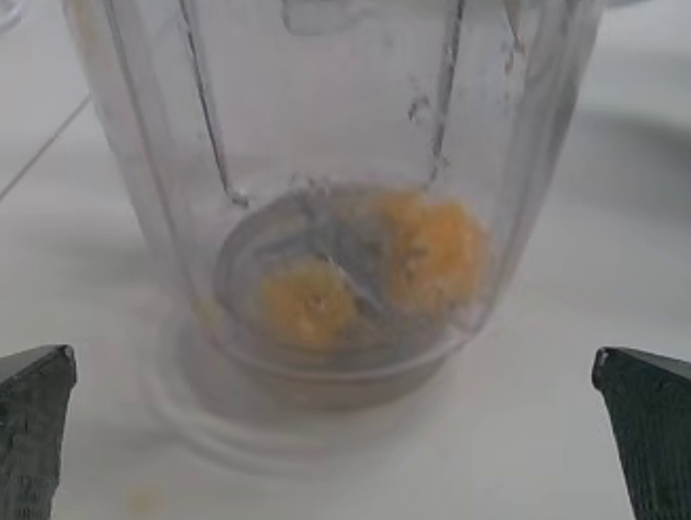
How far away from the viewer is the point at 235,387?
0.814 ft

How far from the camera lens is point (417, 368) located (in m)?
0.23

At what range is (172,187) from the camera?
181mm

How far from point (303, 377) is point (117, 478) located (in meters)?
0.06

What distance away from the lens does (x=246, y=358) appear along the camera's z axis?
0.22 m

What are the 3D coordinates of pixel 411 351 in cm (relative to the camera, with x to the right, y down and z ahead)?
(1.7, 2.4, 22.3)

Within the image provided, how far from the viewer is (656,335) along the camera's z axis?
26.1 cm

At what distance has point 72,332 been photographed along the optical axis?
0.27 m

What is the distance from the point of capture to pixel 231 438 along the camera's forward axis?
0.23 m

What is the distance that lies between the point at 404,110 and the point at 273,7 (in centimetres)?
3.5

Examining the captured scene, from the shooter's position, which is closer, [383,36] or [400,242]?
[383,36]

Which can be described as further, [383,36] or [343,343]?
[343,343]

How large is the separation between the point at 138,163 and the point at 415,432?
0.11 meters

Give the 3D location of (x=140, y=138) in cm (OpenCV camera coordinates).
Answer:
(-4.3, -2.5, 17.4)

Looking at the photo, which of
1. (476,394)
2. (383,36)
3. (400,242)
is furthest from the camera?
(476,394)

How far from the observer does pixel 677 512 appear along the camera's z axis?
0.281 ft

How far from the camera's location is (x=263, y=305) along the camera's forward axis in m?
0.20

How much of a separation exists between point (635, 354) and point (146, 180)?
0.12 meters

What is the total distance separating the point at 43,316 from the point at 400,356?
0.414 feet

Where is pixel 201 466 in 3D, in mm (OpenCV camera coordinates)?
(-40, 57, 228)

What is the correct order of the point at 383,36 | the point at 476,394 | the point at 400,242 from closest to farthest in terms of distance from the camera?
the point at 383,36 < the point at 400,242 < the point at 476,394

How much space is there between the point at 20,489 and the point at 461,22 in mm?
110
